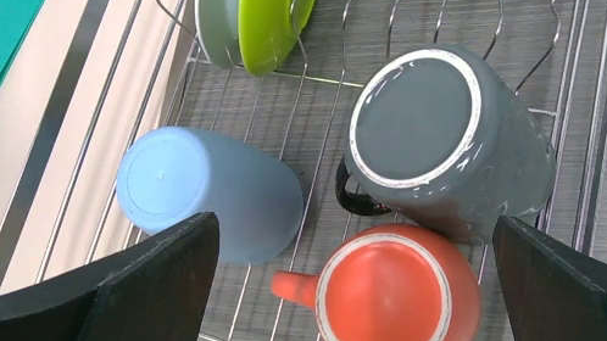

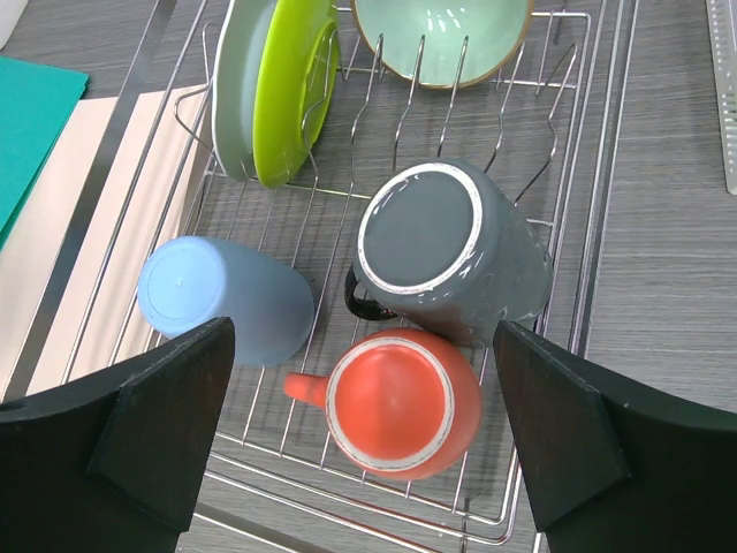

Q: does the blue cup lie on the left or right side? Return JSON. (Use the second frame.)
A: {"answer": "left"}
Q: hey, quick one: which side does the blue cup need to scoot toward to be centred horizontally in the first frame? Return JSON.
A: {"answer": "right"}
